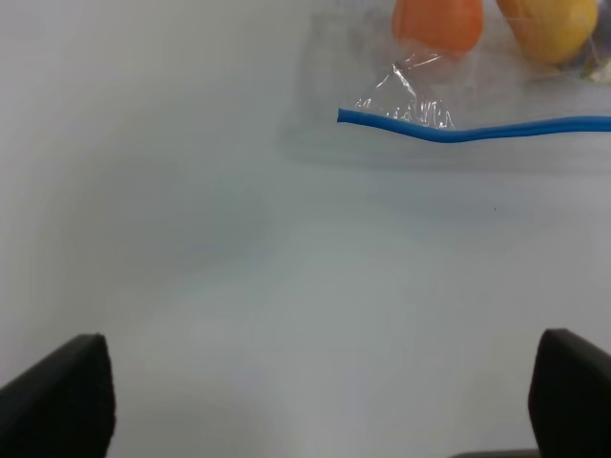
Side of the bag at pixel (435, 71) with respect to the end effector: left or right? Right.
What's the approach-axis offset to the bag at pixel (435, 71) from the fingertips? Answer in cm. Approximately 43.3 cm.
